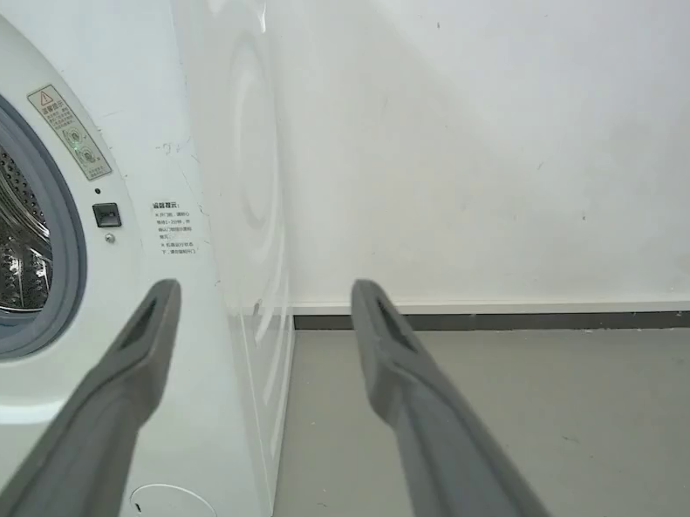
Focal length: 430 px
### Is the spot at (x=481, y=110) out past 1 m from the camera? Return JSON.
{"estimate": false}

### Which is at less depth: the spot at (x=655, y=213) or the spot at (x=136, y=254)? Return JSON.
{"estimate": "spot at (x=136, y=254)"}

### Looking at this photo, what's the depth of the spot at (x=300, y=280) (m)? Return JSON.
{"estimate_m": 0.943}

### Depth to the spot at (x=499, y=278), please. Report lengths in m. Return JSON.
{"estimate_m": 0.939}

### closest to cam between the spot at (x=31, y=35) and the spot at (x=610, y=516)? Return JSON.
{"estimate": "spot at (x=31, y=35)"}

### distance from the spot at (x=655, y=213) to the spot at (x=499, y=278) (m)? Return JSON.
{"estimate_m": 0.290}

